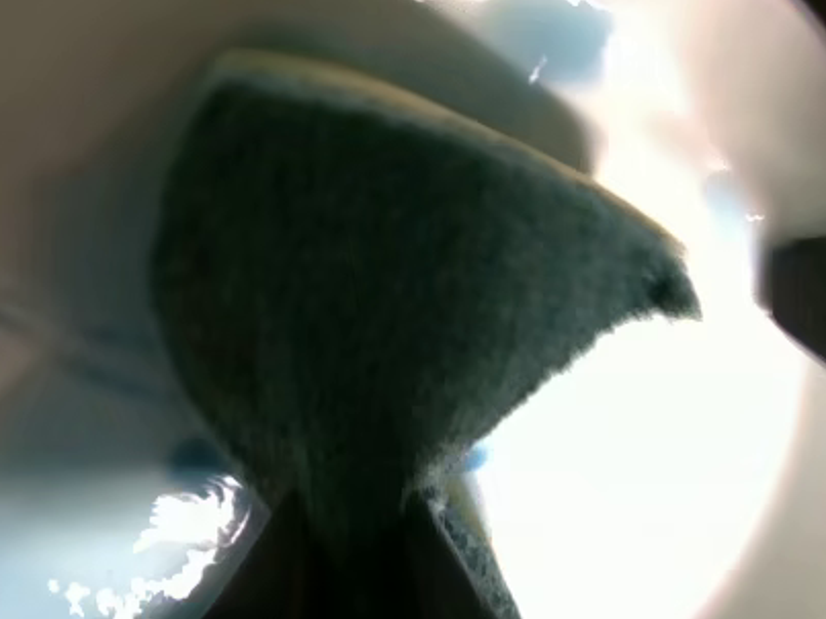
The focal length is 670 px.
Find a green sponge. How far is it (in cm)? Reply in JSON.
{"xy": [398, 263], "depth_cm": 8.3}
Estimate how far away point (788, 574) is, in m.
0.144
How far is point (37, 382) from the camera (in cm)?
9.0
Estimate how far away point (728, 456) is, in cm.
13.1
